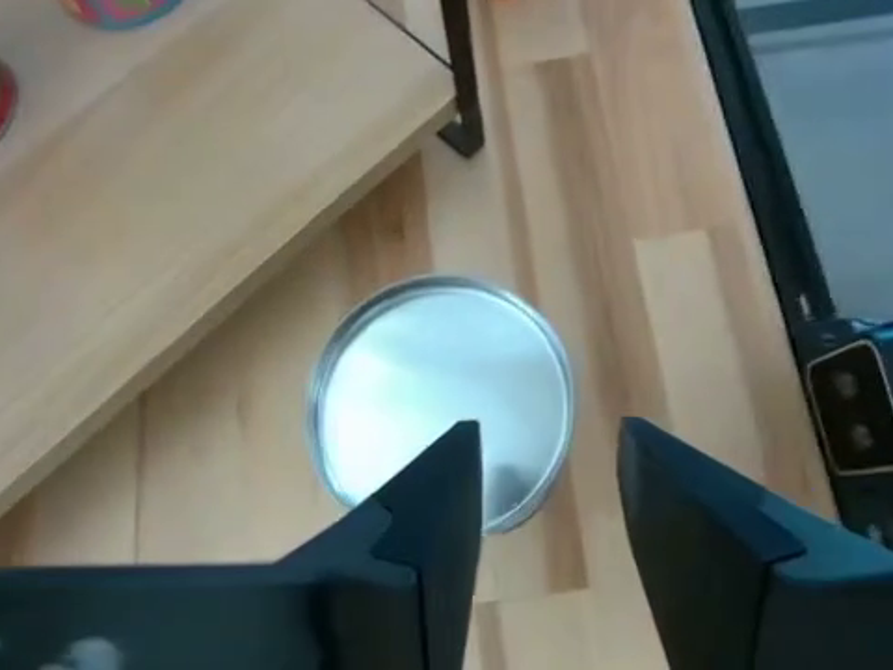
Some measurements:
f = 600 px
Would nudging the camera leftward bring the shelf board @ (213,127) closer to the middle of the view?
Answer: Yes
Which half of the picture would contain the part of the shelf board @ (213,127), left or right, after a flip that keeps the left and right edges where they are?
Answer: Left
